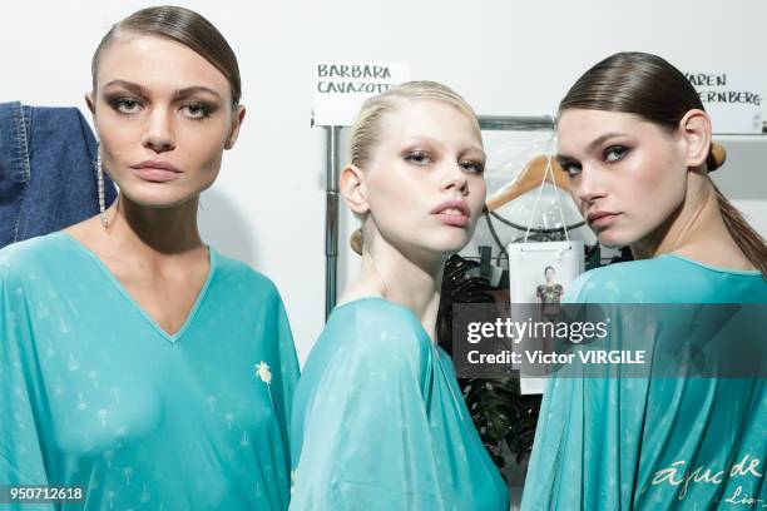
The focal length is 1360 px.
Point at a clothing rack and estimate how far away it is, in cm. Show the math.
Position in the image: (336, 170)
Edge pixels: (326, 226), (549, 115)
Size in the image = sqrt((549 - 326)^2 + (226 - 115)^2) = 249 px
Actual size ≈ 38.9 cm
Distance from the camera = focal length * actual size / size in the image = 1360 * 38.9 / 249 = 212.5 cm
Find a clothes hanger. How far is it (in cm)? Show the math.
Position in the image: (530, 180)
Edge pixels: (486, 203), (560, 167)
Size in the image = sqrt((560 - 486)^2 + (203 - 167)^2) = 82 px
Actual size ≈ 13.7 cm
Distance from the camera = focal length * actual size / size in the image = 1360 * 13.7 / 82 = 227.2 cm
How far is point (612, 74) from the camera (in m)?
1.818
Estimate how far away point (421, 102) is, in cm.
180.9
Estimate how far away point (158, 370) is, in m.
1.838
